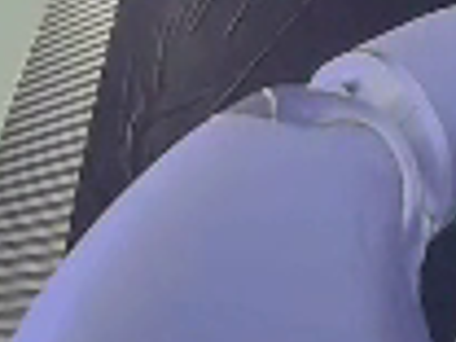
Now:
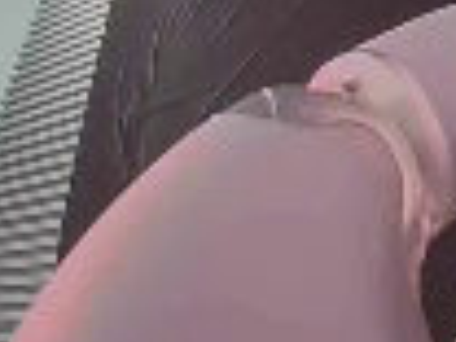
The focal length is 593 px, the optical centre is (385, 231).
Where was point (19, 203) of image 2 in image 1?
[29, 208]
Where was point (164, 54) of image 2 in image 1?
[170, 59]
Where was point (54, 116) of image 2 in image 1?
[61, 121]
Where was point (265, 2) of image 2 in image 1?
[271, 5]
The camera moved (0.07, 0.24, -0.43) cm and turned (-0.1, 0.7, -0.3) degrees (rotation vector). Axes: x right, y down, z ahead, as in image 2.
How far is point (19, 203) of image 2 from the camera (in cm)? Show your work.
Match in image 1: (29, 208)
Lens distortion: too large to triangulate
Depth ~ 112.2 cm
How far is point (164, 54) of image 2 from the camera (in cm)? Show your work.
Match in image 1: (170, 59)
Lens distortion: too large to triangulate
Depth ~ 112.1 cm
